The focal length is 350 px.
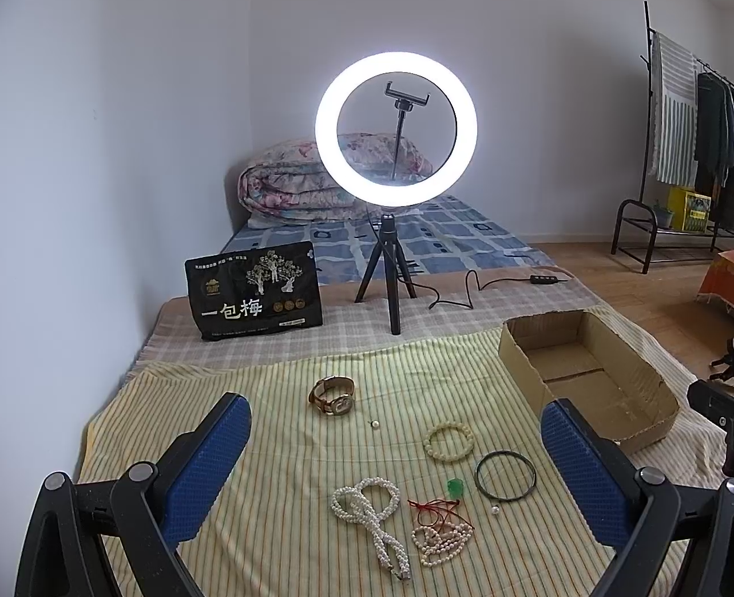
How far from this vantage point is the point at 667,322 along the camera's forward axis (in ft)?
3.648

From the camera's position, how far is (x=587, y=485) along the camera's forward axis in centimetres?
6.9

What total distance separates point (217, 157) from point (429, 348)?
0.997 meters

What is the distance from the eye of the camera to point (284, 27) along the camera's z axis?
1327 millimetres

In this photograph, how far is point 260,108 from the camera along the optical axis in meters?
1.506

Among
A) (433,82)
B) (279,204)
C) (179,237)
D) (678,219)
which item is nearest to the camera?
(433,82)

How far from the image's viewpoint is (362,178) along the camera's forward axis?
548 millimetres

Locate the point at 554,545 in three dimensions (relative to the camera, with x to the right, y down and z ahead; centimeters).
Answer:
(17.7, 24.1, 24.3)

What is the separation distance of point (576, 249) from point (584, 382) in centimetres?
177.6

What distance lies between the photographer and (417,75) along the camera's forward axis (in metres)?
0.457

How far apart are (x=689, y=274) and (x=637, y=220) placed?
1.684 feet

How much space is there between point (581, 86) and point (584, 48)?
0.271 metres

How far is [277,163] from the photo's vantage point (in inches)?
46.63

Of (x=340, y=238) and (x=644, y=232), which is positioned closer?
(x=340, y=238)

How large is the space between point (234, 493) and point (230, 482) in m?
0.017

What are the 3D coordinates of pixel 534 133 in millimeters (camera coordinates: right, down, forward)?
(932, -938, 1676)

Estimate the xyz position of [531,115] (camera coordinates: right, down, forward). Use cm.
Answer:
(89.9, -102.7, 162.6)

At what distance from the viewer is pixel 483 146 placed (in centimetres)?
170.5

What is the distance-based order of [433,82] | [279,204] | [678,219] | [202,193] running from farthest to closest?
[678,219], [279,204], [202,193], [433,82]

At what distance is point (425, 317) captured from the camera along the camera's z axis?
0.648 m

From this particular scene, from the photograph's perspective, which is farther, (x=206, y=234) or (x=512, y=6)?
(x=512, y=6)

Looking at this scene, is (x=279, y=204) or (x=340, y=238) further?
(x=279, y=204)

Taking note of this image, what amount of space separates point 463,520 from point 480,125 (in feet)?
6.060
